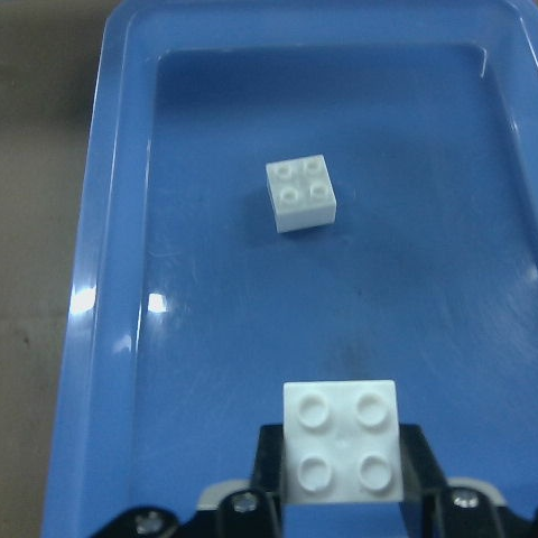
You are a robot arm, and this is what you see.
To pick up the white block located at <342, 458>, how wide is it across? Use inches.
1.2 inches
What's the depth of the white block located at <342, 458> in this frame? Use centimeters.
14.3 centimeters
